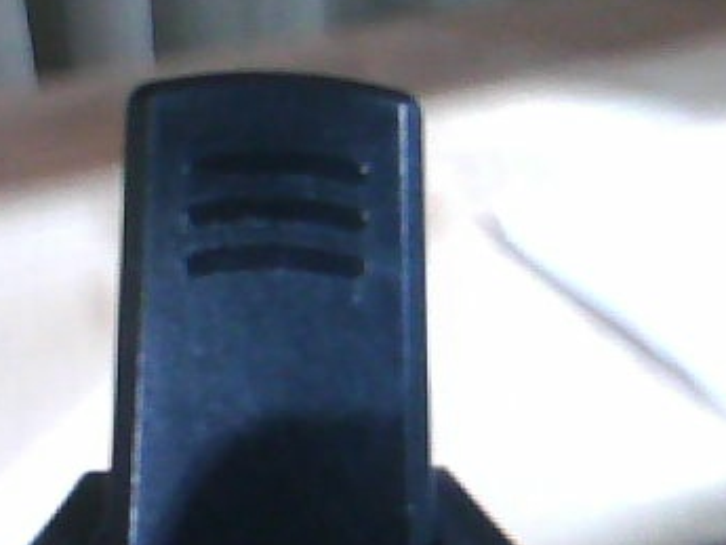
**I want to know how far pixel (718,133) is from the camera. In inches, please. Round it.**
approximately 17 in

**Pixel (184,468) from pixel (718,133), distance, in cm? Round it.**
approximately 39 cm

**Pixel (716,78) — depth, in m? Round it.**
approximately 0.49 m

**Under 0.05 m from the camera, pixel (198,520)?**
no

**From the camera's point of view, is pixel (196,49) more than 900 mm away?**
no

